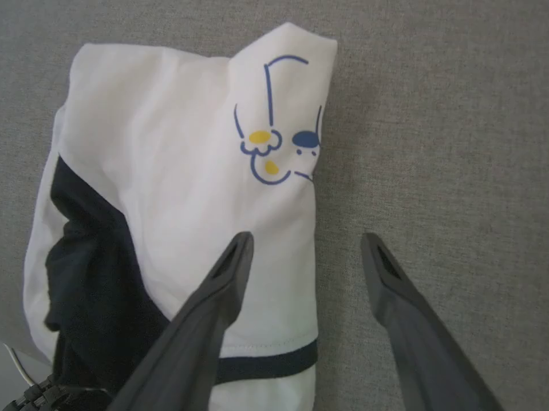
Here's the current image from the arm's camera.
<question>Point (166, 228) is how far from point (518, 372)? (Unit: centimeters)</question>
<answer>19.4</answer>
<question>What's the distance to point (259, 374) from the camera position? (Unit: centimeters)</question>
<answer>13.7</answer>
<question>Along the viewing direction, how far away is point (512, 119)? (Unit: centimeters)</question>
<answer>14.1</answer>
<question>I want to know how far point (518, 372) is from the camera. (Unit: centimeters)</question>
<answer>12.7</answer>
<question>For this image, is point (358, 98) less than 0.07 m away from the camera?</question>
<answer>Nope</answer>
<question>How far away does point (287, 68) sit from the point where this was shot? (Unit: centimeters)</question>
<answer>12.2</answer>
